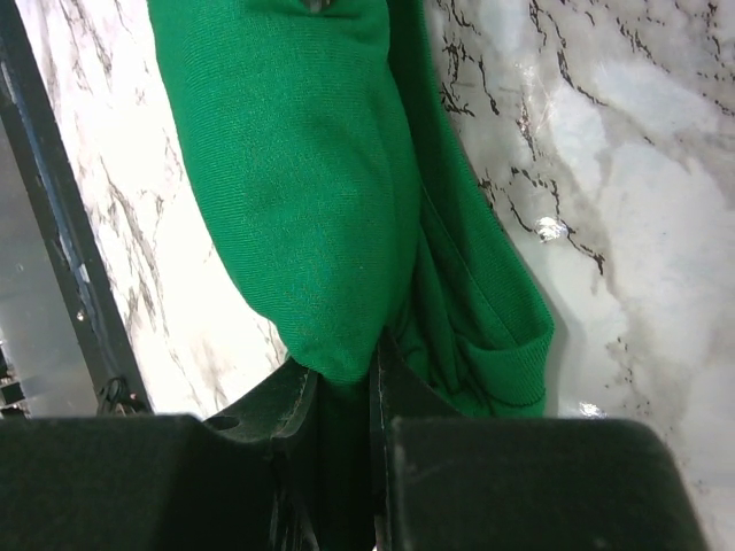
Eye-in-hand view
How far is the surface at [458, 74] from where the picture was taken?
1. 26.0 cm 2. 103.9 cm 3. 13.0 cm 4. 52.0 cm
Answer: 3
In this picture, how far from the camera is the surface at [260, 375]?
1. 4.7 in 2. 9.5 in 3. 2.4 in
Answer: 2
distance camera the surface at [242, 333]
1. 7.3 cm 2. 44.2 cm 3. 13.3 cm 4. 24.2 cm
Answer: 4
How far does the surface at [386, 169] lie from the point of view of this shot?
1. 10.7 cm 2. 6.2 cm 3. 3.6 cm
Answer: 1
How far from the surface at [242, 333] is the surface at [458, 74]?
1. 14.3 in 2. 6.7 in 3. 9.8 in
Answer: 2
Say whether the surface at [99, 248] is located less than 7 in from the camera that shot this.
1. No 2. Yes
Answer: 1
